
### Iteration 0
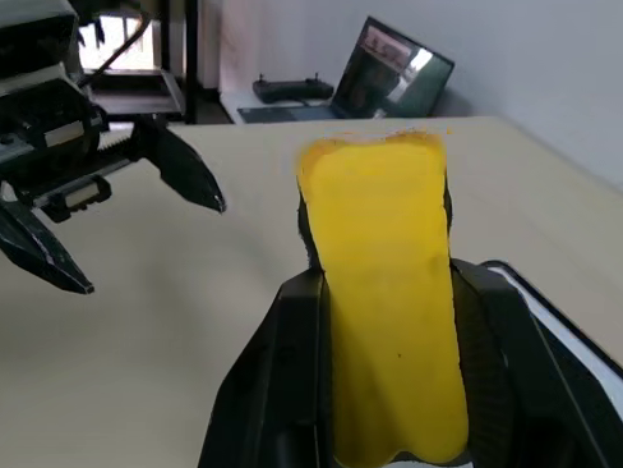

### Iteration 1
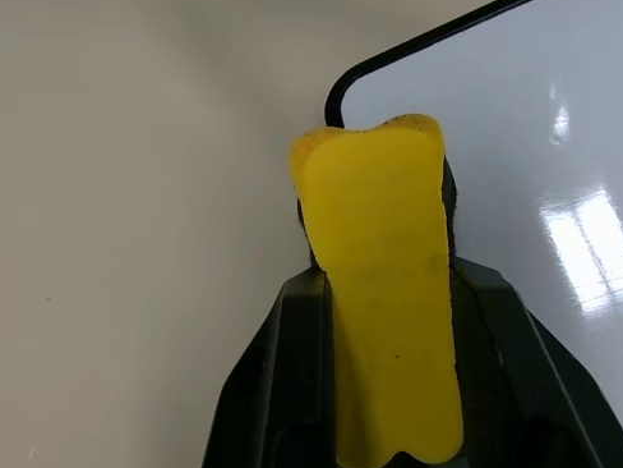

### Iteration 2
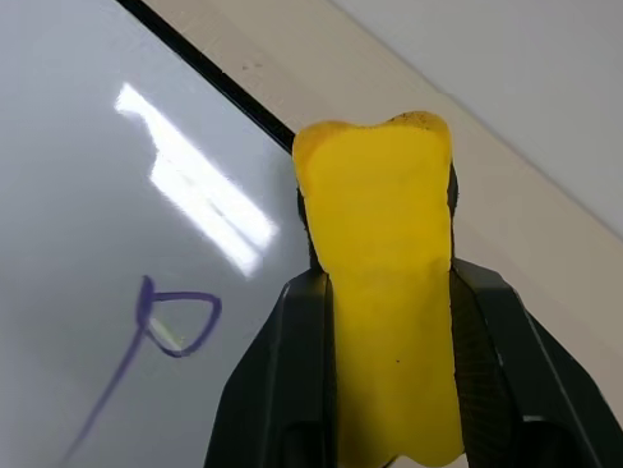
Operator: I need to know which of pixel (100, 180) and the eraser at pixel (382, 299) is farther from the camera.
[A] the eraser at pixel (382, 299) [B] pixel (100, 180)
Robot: [B] pixel (100, 180)
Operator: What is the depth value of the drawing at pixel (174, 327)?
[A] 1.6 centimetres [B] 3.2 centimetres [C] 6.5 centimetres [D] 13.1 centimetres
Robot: [D] 13.1 centimetres
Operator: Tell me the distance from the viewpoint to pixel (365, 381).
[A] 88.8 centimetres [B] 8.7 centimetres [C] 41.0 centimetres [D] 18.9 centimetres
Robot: [B] 8.7 centimetres
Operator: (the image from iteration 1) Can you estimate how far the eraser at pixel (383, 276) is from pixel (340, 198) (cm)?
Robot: 1.7 centimetres
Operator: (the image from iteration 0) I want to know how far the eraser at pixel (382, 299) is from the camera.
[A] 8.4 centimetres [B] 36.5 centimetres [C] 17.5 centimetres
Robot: [A] 8.4 centimetres
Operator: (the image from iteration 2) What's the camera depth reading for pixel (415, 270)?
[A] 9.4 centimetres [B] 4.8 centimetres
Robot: [A] 9.4 centimetres
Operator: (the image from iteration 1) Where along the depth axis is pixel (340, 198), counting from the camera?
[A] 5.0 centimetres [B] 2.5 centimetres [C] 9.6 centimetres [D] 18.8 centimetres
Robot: [C] 9.6 centimetres
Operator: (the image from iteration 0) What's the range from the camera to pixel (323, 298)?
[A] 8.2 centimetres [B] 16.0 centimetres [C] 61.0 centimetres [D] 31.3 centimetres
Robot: [A] 8.2 centimetres
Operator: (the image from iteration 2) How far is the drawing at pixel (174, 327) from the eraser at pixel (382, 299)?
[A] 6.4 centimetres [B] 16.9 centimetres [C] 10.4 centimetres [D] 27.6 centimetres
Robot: [A] 6.4 centimetres
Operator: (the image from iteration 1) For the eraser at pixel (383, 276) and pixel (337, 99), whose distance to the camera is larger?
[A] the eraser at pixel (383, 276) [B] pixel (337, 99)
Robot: [B] pixel (337, 99)
